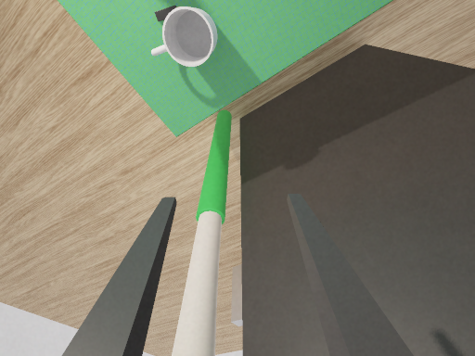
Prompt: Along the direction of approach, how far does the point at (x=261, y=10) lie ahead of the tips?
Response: 378 mm

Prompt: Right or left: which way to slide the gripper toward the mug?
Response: Left

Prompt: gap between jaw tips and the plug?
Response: 403 mm

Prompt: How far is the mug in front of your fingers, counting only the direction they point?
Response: 379 mm

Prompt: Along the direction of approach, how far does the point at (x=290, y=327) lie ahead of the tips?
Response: 50 mm

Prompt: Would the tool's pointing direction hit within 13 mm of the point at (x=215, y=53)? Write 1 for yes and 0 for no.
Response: 0

